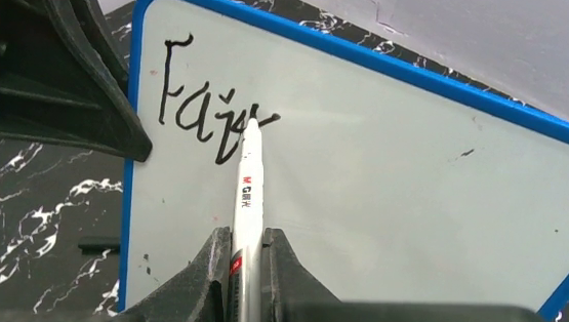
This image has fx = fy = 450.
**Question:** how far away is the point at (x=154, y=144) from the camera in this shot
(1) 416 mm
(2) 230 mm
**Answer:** (2)

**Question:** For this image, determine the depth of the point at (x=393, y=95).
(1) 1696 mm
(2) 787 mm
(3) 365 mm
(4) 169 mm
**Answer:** (4)

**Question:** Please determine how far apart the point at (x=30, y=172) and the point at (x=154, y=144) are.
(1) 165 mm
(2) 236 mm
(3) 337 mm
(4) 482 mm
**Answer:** (3)

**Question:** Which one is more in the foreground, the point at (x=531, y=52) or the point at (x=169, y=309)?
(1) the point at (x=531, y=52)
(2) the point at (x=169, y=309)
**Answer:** (2)

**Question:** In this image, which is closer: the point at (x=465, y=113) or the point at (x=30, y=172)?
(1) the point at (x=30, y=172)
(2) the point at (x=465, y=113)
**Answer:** (2)

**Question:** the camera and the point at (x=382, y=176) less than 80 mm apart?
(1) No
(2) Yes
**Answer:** (1)

